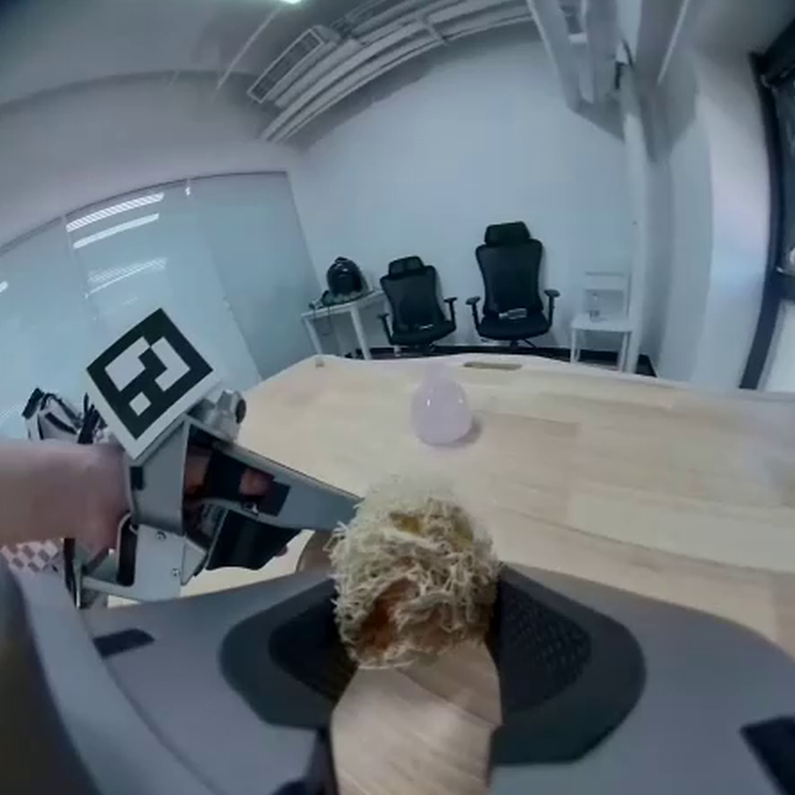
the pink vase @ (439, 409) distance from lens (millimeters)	317
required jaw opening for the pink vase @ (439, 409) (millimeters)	70
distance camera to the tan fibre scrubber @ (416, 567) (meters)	0.066
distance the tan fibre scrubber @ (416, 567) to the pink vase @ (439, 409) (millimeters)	259
